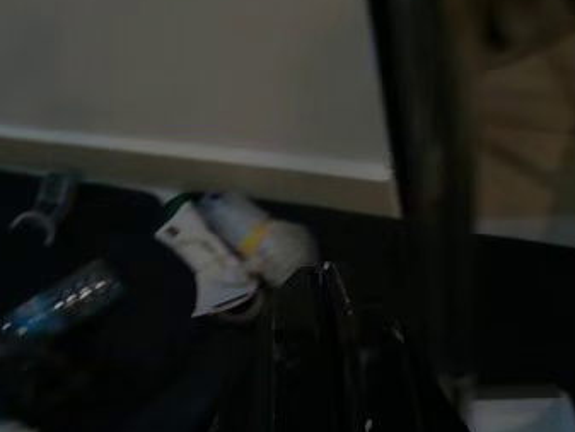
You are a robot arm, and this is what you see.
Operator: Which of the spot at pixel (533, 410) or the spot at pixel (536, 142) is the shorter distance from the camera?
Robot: the spot at pixel (533, 410)
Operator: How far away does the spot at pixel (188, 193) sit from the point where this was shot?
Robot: 87.7 cm
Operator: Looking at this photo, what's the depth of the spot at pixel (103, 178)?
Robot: 92.5 cm
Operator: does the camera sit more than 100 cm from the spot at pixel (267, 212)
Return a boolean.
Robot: false
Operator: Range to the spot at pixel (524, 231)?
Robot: 79.4 cm
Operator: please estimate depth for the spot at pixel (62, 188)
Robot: 89.9 cm
